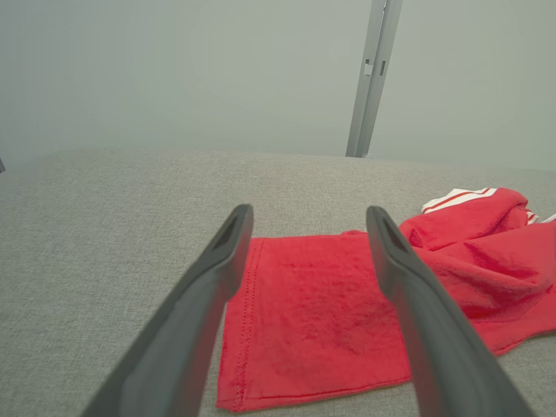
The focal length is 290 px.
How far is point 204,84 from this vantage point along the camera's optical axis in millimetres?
701

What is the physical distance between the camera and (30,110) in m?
0.724

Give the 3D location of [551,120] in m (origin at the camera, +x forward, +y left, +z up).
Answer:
(0.757, -0.826, 0.267)

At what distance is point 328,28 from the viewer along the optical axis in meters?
0.636

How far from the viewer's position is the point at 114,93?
2.322 ft

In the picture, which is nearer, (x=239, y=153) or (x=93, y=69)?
(x=239, y=153)

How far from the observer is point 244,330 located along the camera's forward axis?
18.9 cm

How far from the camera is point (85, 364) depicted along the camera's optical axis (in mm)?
188

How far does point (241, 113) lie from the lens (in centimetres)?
74.2

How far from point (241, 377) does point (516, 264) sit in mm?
222

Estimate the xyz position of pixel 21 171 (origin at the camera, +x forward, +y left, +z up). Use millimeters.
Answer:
(403, 354, 52)

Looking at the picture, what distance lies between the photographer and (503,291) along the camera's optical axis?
197mm

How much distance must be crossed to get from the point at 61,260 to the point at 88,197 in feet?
0.336

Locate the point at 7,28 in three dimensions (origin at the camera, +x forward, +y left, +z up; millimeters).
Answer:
(619, 601, 400)

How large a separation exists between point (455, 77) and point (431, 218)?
2.129ft

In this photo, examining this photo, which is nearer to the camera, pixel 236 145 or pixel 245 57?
pixel 245 57

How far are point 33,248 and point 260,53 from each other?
1.958 ft

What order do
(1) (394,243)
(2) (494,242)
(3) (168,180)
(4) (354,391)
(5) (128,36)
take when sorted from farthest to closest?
1. (5) (128,36)
2. (3) (168,180)
3. (2) (494,242)
4. (4) (354,391)
5. (1) (394,243)

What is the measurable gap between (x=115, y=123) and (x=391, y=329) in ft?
2.646

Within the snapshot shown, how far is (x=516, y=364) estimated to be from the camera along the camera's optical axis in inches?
7.44

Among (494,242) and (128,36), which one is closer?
(494,242)

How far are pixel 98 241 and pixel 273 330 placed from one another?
0.192 meters

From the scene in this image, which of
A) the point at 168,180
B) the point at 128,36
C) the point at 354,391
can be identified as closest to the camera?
the point at 354,391
